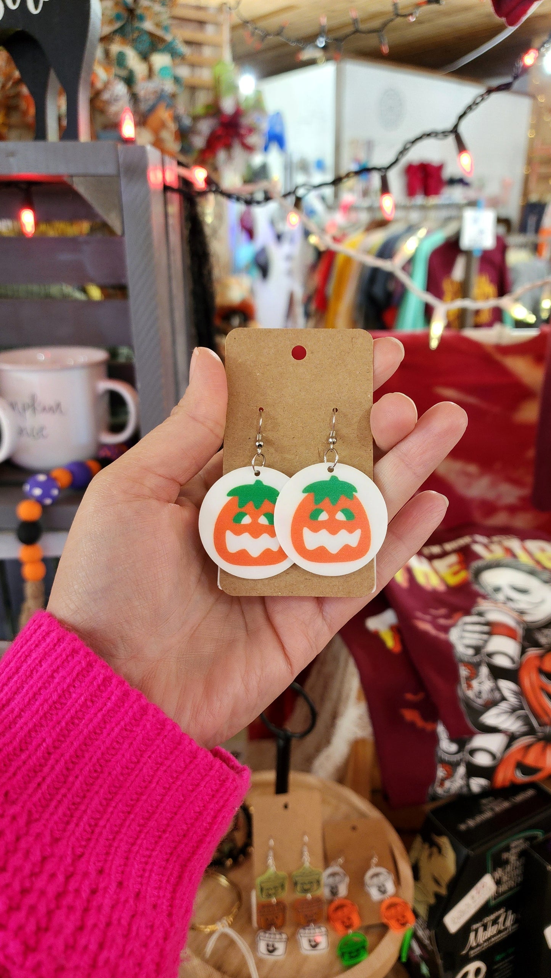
Q: The kraft paper earring card @ (303, 439) — how wide is it in reality? In cm, please. Answer in JSON.
A: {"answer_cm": 4.9}
Q: What would a ruler say the kraft paper earring card @ (303, 439) is, lengthwise? In cm, please. Answer in JSON.
A: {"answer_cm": 9.0}
Q: Give me a length estimate for the round white earring @ (244, 519). In cm, please. Answer in JSON.
A: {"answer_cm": 5.7}
Q: Does the pair of dangle earring @ (293, 517) measure less than 3 cm from side to side? Answer in JSON.
A: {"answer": false}
Q: I'd like the distance from the camera to the round white earring @ (244, 519). In cm, please. Answer in JSON.
A: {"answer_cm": 23.1}
Q: What's the camera depth reading for the kraft paper earring card @ (303, 439)? In cm, please. Answer in JSON.
A: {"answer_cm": 23.3}
Q: What's the range from the camera to the pair of dangle earring @ (293, 517)? In cm, please. Answer in JSON.
A: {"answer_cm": 22.9}
